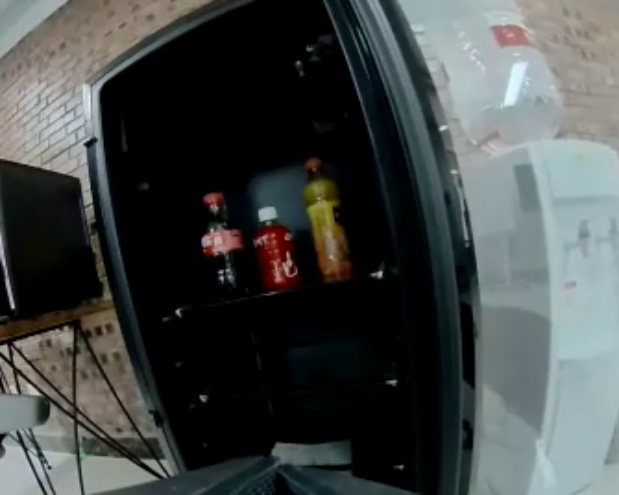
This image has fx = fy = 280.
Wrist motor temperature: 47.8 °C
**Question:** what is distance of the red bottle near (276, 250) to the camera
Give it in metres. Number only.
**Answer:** 0.456

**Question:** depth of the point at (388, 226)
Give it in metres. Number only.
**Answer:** 0.261

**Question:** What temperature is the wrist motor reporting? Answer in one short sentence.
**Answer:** The wrist motor is reporting 47.8 °C.

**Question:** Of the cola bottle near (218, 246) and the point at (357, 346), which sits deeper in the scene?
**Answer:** point at (357, 346)

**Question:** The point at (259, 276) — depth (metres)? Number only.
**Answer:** 0.454

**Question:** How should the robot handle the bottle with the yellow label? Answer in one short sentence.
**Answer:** Grip it gently around the middle and lift it straight up without knocking its neighbour.

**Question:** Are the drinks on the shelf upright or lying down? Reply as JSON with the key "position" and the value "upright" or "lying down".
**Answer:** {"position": "upright"}

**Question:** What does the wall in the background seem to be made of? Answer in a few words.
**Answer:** Light brown bricks

